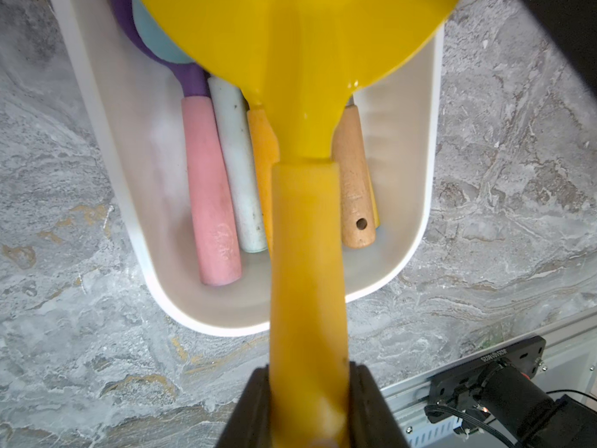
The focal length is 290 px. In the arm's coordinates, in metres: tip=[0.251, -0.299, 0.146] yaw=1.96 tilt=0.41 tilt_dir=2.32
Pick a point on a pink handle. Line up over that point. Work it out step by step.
Pink handle: pixel (211, 205)
Spot straight below the gripper: (249, 247)
Error right in the image ≈ -0.020 m
Error up in the image ≈ 0.029 m
Image right, in the arm's axes = (cos(yaw), sin(yaw)) = (cos(1.96), sin(1.96)) = (-0.379, 0.925)
Image up, in the arm's axes = (-sin(yaw), cos(yaw)) = (-0.925, -0.379)
Move = error right · image right + error up · image up = -0.020 · (-0.379, 0.925) + 0.029 · (-0.925, -0.379) = (-0.019, -0.029) m
Target = tip + move = (0.251, -0.299) + (-0.019, -0.029) = (0.232, -0.328) m
Length of the move = √((-0.019)² + (-0.029)²) = 0.035 m
Lined up before moving (within 0.02 m)? 0.035 ≥ 0.02, so no
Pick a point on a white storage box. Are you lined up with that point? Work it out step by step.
White storage box: pixel (131, 90)
Spot straight below the gripper: (249, 247)
Error right in the image ≈ -0.053 m
Error up in the image ≈ 0.085 m
Image right, in the arm's axes = (cos(yaw), sin(yaw)) = (cos(1.96), sin(1.96)) = (-0.379, 0.925)
Image up, in the arm's axes = (-sin(yaw), cos(yaw)) = (-0.925, -0.379)
Move = error right · image right + error up · image up = -0.053 · (-0.379, 0.925) + 0.085 · (-0.925, -0.379) = (-0.059, -0.081) m
Target = tip + move = (0.251, -0.299) + (-0.059, -0.081) = (0.192, -0.380) m
Length of the move = √((-0.059)² + (-0.081)²) = 0.100 m
Lined up (within 0.02 m)? 0.100 ≥ 0.02, so no
